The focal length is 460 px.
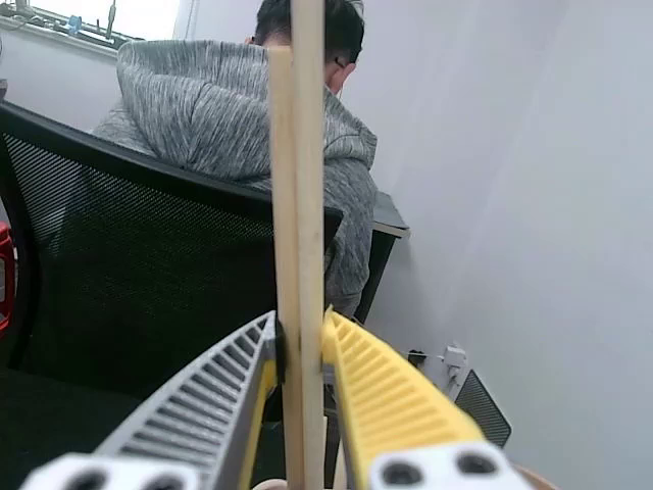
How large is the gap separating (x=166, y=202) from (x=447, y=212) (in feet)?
4.189

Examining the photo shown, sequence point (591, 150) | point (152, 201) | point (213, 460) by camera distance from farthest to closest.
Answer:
point (591, 150) → point (152, 201) → point (213, 460)

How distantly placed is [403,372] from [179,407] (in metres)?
0.047

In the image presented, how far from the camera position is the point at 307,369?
0.430ft

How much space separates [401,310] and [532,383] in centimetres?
67.9

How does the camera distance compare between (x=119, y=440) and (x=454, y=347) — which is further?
(x=454, y=347)

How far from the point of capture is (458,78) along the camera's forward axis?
1665mm

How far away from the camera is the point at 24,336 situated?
0.707 meters

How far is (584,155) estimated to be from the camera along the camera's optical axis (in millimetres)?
1113

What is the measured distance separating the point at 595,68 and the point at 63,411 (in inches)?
52.00

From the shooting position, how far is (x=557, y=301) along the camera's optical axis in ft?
3.516

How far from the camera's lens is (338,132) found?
2.206 feet

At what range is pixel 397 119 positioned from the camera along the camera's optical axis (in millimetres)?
1786

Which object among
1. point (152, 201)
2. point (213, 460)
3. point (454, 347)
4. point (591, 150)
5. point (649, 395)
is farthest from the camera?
point (454, 347)

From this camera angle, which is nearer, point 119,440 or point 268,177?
point 119,440

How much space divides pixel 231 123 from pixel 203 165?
6.3cm

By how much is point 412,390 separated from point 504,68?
1683mm

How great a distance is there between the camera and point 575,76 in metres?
1.225

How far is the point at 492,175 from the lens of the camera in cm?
153.3

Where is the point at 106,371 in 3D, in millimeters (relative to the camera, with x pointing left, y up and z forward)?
(309, -196, 690)

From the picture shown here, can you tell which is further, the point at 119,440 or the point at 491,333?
the point at 491,333

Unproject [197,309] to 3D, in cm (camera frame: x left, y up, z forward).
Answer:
(16.4, -9.9, 64.3)

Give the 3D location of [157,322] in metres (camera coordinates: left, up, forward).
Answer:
(0.221, -0.117, 0.652)
